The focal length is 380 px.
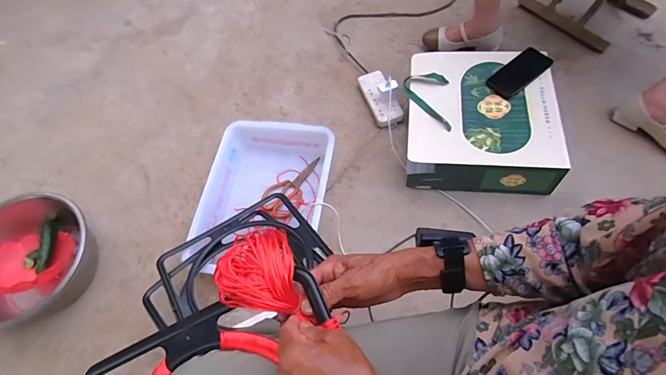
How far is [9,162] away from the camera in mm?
1163

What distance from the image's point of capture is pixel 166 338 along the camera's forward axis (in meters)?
0.438

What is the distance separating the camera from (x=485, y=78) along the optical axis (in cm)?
100.1

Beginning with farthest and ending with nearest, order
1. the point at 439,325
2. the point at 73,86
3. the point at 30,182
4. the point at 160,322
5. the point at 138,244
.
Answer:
the point at 73,86, the point at 30,182, the point at 138,244, the point at 160,322, the point at 439,325

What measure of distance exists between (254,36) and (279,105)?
0.357 metres

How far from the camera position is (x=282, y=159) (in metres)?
1.077

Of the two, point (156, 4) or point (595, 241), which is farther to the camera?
point (156, 4)

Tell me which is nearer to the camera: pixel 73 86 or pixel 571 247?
pixel 571 247

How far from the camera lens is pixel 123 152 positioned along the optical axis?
3.741 ft

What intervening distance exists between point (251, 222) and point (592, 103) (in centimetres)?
101.4

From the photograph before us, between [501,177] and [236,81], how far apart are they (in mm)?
871

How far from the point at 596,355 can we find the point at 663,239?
115 mm

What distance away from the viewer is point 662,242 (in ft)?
0.965

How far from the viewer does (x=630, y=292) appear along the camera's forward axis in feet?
0.857

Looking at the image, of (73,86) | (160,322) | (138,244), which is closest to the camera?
(160,322)

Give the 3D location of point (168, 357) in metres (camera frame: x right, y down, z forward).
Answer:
(-0.187, 0.194, 0.428)

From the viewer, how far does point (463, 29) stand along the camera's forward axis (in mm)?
1168

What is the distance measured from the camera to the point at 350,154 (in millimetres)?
1079

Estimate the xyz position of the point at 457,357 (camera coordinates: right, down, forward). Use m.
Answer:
(0.130, 0.177, 0.390)

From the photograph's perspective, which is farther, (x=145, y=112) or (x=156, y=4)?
(x=156, y=4)

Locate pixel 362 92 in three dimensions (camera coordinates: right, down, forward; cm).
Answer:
(9.1, -29.8, 117.1)

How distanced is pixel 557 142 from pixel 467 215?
10.31 inches

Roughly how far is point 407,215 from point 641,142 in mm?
644
